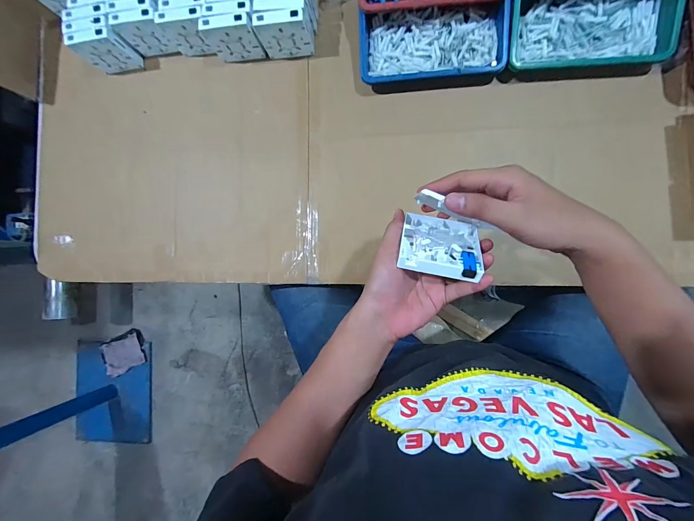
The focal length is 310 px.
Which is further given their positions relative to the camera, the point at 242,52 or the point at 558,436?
the point at 242,52

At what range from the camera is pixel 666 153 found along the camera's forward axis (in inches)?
19.47

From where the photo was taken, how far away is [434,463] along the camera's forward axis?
0.215m

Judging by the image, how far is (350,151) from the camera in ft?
1.947

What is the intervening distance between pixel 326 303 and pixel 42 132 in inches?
27.49

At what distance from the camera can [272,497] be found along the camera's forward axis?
0.313m

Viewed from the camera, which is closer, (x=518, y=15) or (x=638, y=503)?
(x=638, y=503)

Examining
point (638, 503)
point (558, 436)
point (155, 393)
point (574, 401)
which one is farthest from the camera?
point (155, 393)

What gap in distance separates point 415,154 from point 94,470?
1.897 metres

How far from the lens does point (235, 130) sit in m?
0.615

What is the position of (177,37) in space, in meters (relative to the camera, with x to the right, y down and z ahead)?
(-0.310, -0.407, 0.572)

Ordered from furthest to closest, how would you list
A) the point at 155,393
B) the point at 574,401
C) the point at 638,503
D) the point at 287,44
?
the point at 155,393 → the point at 287,44 → the point at 574,401 → the point at 638,503

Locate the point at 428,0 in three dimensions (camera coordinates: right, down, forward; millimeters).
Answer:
(132, -420, 505)

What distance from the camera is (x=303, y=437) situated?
330 millimetres

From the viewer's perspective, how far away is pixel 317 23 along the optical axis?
1.895ft

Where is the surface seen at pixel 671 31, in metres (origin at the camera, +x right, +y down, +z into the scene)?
(0.480, -0.340, 0.463)

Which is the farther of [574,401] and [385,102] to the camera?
[385,102]

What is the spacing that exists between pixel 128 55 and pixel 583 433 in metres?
0.884

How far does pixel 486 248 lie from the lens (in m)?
0.349

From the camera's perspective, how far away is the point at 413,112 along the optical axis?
1.967ft

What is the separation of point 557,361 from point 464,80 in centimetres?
49.0

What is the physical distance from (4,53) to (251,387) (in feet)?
4.021

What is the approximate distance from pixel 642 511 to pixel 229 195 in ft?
2.151
